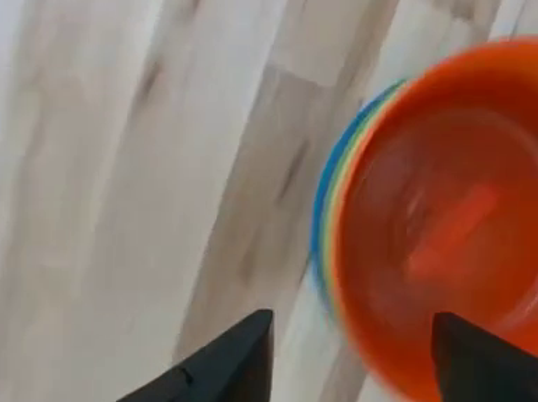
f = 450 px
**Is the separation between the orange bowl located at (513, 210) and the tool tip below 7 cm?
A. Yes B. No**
B

